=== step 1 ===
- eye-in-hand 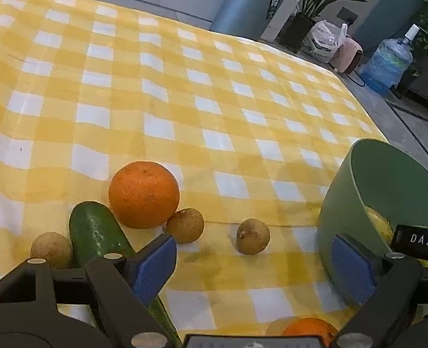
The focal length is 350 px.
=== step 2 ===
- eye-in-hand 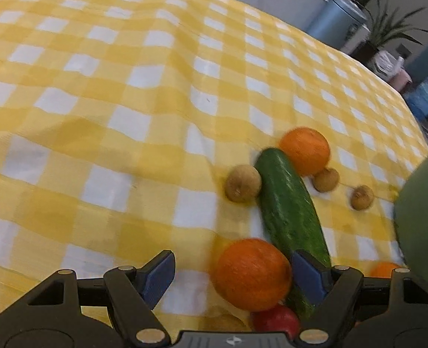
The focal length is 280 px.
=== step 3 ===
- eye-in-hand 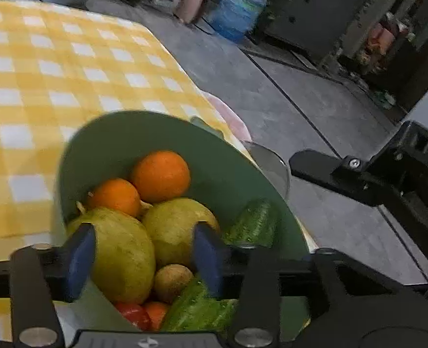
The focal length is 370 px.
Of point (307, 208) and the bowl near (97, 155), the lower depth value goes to the bowl near (97, 155).
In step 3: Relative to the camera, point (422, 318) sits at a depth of 65 mm.
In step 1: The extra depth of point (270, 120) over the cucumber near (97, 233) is 227 mm.
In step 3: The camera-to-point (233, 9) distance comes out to 2199 mm.
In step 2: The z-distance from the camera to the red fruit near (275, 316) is 149 mm.
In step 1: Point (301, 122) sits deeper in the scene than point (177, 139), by 129 mm.
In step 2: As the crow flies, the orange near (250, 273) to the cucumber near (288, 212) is 57 mm.
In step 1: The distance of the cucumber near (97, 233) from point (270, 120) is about 277 mm.
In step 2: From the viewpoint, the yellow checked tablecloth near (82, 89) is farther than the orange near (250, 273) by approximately 56 mm.
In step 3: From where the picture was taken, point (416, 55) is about 4841 mm away.
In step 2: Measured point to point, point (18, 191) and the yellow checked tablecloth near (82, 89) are 97 mm apart.
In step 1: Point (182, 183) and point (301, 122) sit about 226 mm from each other.
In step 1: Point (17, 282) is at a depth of 82 mm.
